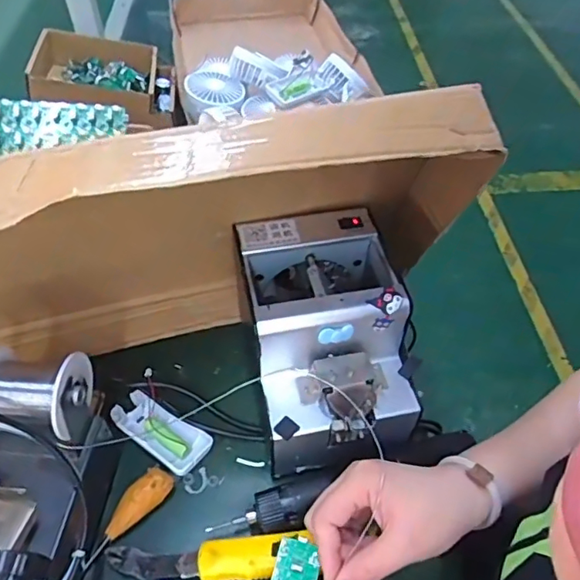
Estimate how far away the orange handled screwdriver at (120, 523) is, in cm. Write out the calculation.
Edges: (83, 566), (174, 484)
Real span parallel to the image plane: about 10.2 cm
Span in pixels = sqrt((174 - 83)^2 + (566 - 484)^2) = 122 px
Focal length: about 530 px
Depth = focal length * real span / span in pixels = 530 * 10.2 / 122 = 44.3 cm
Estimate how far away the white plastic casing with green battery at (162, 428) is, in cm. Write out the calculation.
Edges: (114, 405), (193, 469)
Real span parallel to the image plane: about 9.4 cm
Span in pixels = sqrt((193 - 114)^2 + (469 - 405)^2) = 102 px
Depth = focal length * real span / span in pixels = 530 * 9.4 / 102 = 48.8 cm
